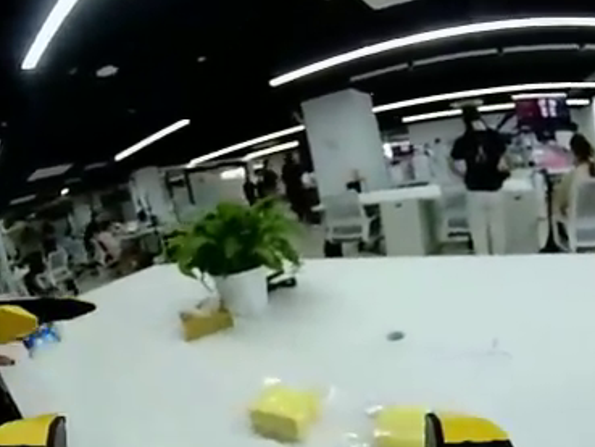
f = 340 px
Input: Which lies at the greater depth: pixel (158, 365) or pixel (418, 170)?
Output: pixel (418, 170)
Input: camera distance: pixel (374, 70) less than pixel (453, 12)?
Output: no
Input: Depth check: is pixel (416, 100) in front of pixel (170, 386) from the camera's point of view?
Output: no
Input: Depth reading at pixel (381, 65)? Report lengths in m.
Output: approximately 5.04 m
